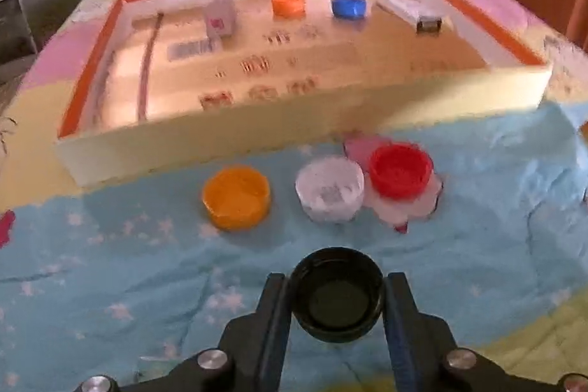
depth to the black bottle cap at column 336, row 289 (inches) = 4.9
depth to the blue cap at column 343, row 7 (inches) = 11.9
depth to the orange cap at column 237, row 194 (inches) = 6.9
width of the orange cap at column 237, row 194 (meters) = 0.031
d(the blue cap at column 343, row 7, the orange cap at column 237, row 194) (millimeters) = 204
